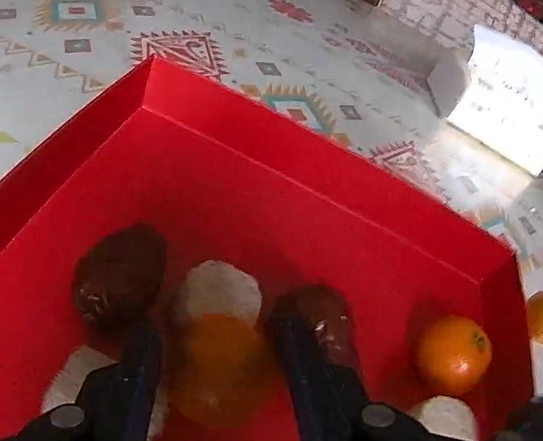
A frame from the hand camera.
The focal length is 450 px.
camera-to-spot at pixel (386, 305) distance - 21 cm
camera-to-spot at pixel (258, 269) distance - 19 cm
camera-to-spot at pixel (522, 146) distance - 40 cm
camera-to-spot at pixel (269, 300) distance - 18 cm
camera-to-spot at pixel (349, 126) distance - 32 cm
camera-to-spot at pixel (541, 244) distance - 33 cm
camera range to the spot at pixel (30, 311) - 14 cm
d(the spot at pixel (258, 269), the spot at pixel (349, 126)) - 17 cm
